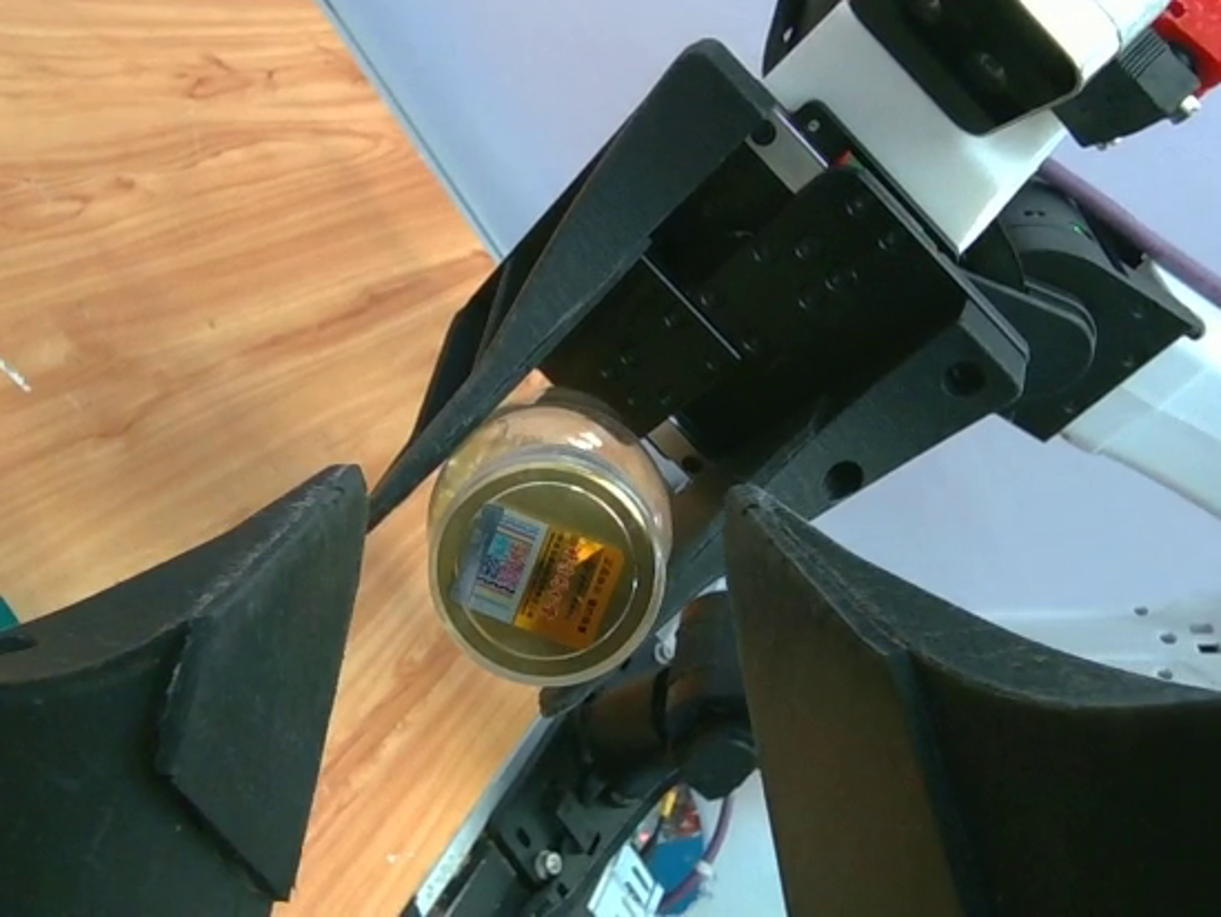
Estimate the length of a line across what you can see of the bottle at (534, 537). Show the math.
True size ~ 4.1 cm
Edges: (431, 537), (671, 537)
Size in the image = 671 - 431 = 240 px
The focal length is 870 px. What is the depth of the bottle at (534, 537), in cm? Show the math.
Distance from the camera = focal length * true size / size in the image = 870 * 4.1 / 240 = 14.9 cm
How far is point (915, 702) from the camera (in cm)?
7.1
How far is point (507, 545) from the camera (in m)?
0.144
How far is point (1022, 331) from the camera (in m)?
0.247
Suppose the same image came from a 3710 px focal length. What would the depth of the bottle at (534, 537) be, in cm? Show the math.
Distance from the camera = focal length * true size / size in the image = 3710 * 4.1 / 240 = 63.4 cm
